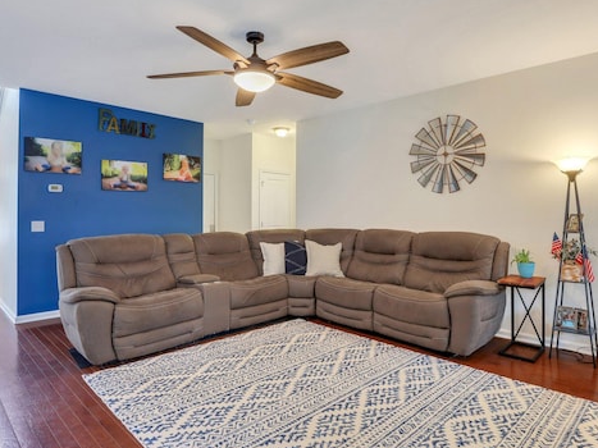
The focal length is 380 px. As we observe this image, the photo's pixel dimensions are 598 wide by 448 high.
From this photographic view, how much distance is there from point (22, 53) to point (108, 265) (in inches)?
78.7

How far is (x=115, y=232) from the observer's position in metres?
5.05

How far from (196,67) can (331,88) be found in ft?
4.51

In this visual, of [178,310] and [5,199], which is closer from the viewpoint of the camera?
[178,310]

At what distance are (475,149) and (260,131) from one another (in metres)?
3.66

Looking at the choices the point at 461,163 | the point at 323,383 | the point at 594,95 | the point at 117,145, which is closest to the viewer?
the point at 323,383

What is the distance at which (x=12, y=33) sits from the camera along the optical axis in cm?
289

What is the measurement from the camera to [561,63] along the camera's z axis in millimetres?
3389

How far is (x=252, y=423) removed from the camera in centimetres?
227

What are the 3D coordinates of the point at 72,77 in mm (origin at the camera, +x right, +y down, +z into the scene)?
(-2294, -1491, 3848)

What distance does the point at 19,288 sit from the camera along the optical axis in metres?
4.33

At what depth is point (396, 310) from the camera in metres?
3.54

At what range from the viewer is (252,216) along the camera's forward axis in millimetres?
6717

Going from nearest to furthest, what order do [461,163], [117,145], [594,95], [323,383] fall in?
[323,383]
[594,95]
[461,163]
[117,145]

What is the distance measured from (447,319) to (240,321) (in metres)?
2.00

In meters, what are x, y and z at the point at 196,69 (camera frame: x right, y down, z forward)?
(-0.98, -1.49, 3.63)

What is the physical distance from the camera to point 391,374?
2894 millimetres

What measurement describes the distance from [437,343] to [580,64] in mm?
2783

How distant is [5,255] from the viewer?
15.8ft

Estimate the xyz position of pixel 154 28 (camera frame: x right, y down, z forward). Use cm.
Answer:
(-107, -145, 279)

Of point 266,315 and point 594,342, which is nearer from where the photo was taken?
point 594,342

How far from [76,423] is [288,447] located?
1.27m

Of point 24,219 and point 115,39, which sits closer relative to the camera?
point 115,39
